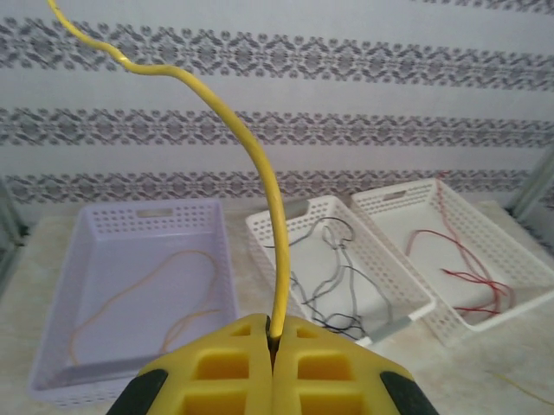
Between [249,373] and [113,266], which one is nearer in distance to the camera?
[249,373]

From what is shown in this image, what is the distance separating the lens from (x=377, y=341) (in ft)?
1.587

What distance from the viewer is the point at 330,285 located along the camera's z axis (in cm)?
63.7

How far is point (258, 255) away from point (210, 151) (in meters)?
0.222

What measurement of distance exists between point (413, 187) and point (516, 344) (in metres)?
0.364

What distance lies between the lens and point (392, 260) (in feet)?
1.966

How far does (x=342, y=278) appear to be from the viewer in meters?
0.651

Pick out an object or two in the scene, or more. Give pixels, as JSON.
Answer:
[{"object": "yellow cable", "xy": [273, 192]}, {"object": "thin tan cable", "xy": [166, 261]}]

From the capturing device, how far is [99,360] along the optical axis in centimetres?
49.2

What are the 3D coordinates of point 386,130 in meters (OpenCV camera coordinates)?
(0.239, -0.164, 0.703)

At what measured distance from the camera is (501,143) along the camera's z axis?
0.776 metres

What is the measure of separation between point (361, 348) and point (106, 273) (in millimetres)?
623

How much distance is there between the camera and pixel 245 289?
2.016 ft

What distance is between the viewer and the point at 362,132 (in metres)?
0.696

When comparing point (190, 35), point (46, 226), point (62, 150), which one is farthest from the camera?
point (46, 226)

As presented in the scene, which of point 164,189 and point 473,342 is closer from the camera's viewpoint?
point 473,342

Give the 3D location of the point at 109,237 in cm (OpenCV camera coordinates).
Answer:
(-31.5, 5.3, 66.1)

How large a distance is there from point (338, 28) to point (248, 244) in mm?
409
